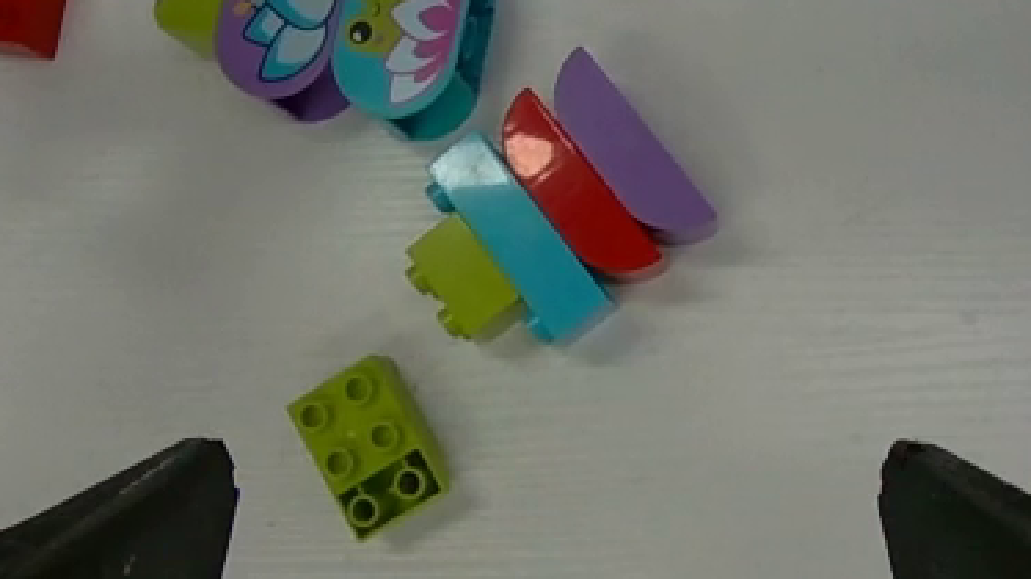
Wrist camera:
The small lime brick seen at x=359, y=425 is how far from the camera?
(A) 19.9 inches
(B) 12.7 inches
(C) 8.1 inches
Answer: (B) 12.7 inches
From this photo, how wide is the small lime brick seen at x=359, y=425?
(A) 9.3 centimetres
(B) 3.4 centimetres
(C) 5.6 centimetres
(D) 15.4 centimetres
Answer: (B) 3.4 centimetres
